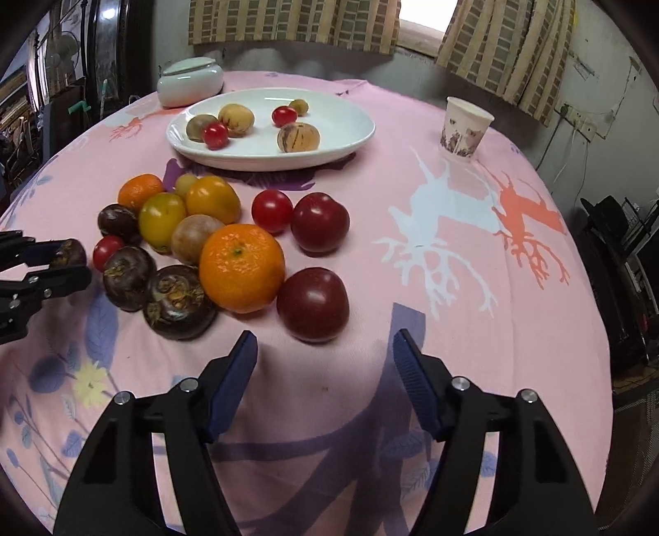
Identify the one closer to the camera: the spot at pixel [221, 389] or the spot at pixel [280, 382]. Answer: The spot at pixel [221, 389]
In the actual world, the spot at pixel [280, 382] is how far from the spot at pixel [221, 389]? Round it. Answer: Roughly 0.06 m
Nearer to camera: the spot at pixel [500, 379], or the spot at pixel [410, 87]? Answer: The spot at pixel [500, 379]
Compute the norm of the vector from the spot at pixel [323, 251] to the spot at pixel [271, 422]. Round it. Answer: Roughly 0.11 m
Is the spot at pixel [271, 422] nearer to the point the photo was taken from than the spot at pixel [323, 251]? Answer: Yep
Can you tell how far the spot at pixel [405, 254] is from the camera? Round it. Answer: Roughly 0.19 m
